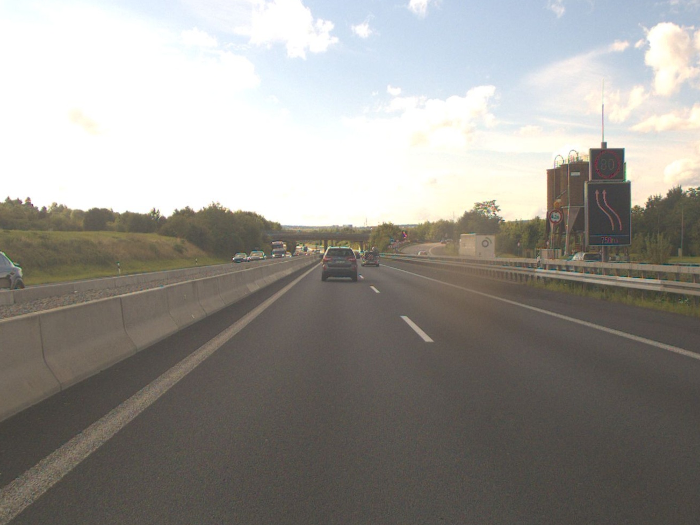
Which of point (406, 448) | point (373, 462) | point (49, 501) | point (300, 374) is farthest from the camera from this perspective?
point (300, 374)

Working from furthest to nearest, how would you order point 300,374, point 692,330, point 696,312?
point 696,312
point 692,330
point 300,374

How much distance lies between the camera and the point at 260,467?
6.20 meters

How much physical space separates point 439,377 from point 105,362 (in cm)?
423

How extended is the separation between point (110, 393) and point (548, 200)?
3942 centimetres

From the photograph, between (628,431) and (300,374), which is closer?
(628,431)

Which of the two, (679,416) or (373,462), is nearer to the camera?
(373,462)

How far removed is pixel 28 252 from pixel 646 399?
213 ft

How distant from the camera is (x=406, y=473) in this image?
601 cm

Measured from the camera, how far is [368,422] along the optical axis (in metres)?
7.79

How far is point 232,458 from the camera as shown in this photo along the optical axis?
21.4 feet

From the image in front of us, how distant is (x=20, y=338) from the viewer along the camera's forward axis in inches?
339

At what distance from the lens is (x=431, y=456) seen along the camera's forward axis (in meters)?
6.57

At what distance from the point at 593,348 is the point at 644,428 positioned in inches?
243

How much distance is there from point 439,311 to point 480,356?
952 cm

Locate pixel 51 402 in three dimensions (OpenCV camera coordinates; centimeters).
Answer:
(-297, 133, 872)

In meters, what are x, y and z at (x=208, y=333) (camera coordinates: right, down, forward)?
(-2.63, 1.26, 16.19)

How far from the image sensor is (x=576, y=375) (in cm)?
1088

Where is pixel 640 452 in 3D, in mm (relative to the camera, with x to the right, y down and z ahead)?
(2265, 1412, 6738)

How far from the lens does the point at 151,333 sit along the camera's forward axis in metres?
14.1

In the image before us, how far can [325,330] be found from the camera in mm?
17002

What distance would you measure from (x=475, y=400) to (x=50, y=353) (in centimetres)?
458

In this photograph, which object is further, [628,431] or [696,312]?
[696,312]
